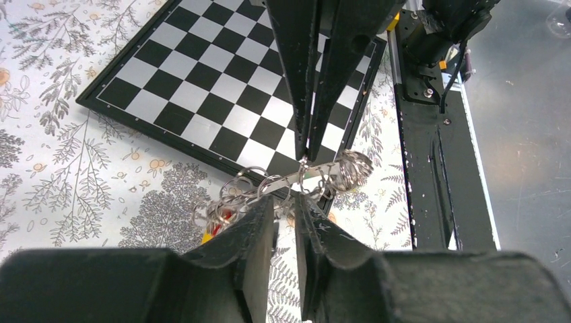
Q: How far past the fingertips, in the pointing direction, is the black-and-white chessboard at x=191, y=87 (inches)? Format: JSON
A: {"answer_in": 8.9}
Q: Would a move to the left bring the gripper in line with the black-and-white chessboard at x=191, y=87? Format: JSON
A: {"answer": true}
